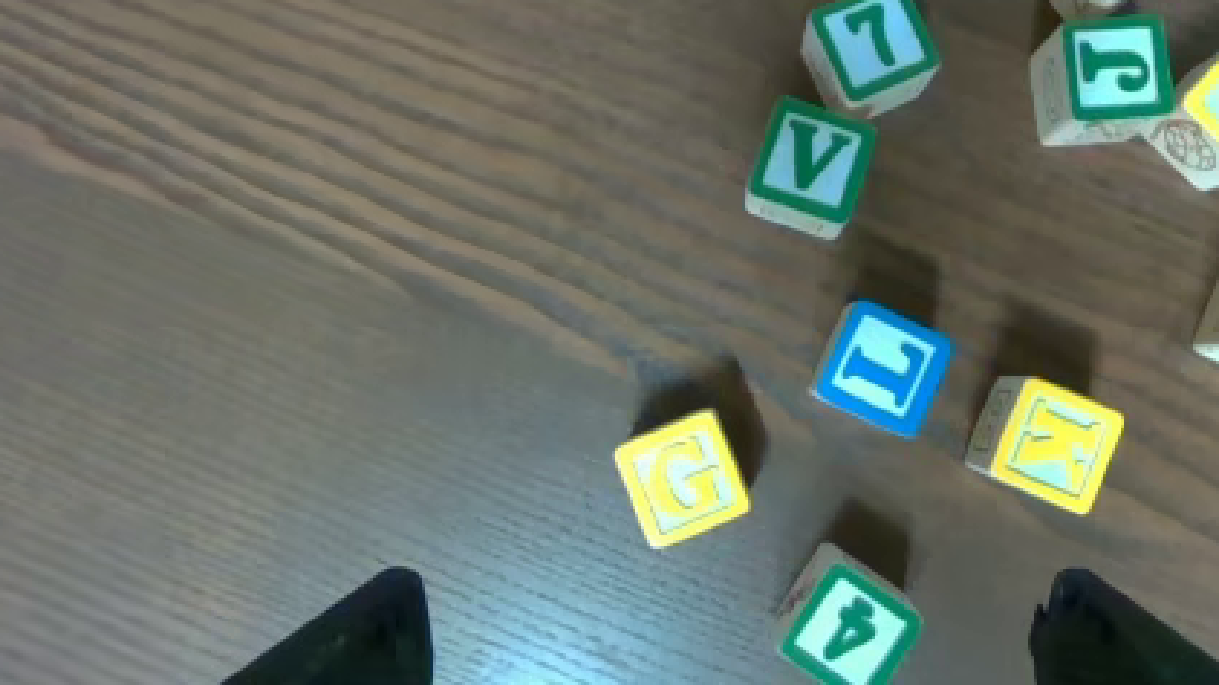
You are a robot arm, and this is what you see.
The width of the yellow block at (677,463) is 3.0 centimetres.
